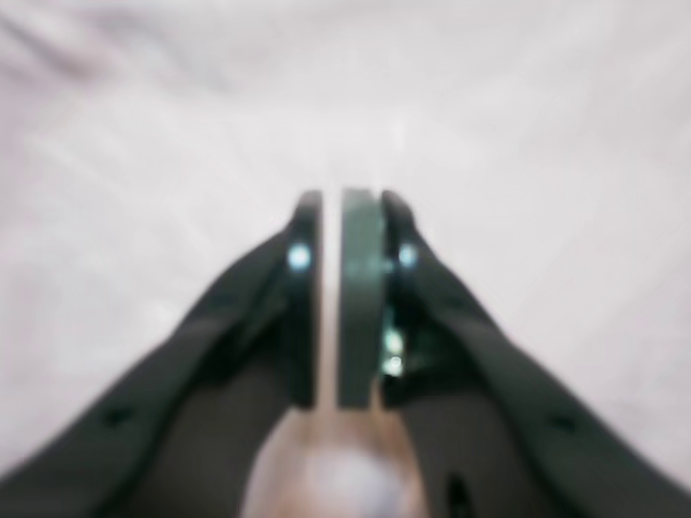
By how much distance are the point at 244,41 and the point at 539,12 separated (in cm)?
11.0

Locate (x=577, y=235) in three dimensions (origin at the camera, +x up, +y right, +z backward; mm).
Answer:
(8, 83, -187)

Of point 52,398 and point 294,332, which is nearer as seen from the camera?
point 294,332

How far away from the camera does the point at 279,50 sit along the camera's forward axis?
7.01 inches

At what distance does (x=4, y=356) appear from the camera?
15.4 centimetres

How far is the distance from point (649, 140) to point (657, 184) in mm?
17

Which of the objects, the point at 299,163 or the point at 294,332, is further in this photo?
the point at 299,163

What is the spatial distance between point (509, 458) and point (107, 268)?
0.453ft

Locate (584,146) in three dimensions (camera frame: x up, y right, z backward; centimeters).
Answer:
(4.1, 8.7, -19.1)

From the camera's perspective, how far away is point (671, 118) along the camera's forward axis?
7.74 inches

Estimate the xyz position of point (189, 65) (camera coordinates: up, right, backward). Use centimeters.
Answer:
(6.5, -5.2, -17.3)

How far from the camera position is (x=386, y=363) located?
0.102 metres

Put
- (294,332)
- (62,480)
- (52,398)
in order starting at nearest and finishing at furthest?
(62,480) → (294,332) → (52,398)

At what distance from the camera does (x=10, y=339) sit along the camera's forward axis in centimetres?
15.5

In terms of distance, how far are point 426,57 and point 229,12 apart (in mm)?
70

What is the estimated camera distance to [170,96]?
0.561ft

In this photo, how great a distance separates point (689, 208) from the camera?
19.4 centimetres

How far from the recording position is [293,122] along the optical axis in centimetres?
17.6

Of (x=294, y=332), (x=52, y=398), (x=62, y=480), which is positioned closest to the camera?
(x=62, y=480)

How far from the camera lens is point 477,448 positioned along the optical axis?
7.1 cm

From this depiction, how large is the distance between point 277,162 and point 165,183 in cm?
3.7
